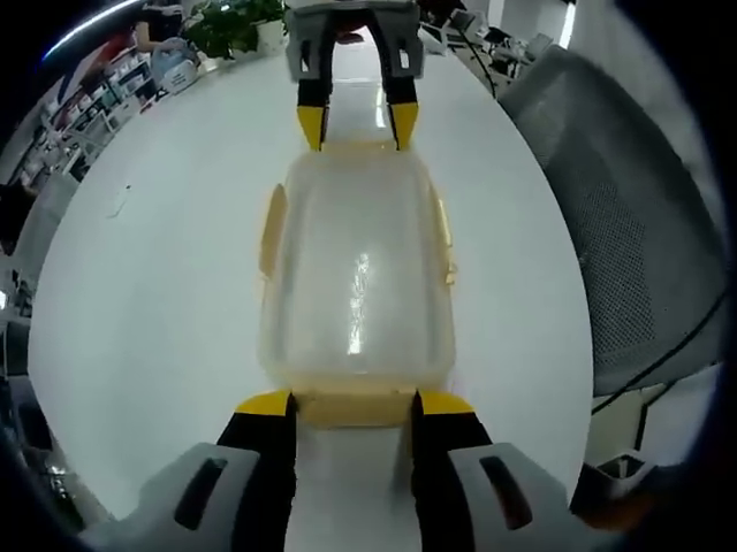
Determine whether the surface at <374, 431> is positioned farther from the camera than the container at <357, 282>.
No
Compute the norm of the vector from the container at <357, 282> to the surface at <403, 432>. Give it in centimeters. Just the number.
9.8
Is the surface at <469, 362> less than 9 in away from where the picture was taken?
Yes
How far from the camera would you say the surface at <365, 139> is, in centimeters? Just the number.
21.8
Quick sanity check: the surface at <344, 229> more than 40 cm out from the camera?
No
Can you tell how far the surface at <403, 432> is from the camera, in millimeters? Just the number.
122
